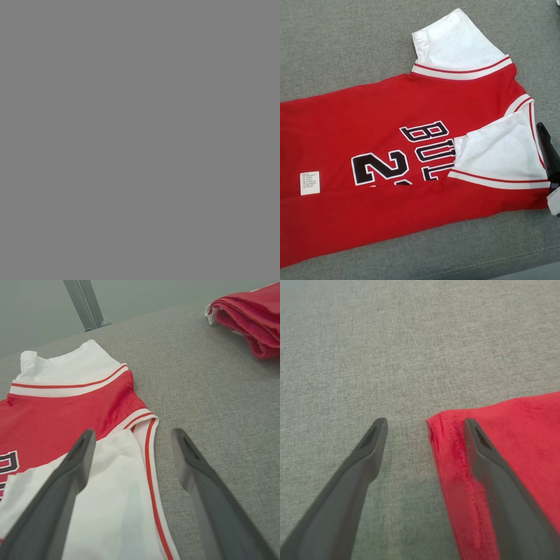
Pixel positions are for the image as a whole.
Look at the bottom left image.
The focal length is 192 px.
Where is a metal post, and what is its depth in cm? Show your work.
Location: (83, 303)
Edges: (74, 307), (96, 298)
Apparent size = sqrt((96 - 74)**2 + (307 - 298)**2) = 24 px
True size ~ 6.9 cm
Depth = focal length * true size / apparent size = 192 * 6.9 / 24 = 55.2 cm
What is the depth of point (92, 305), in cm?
56.2
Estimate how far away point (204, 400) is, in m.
0.186
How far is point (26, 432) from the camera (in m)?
0.211
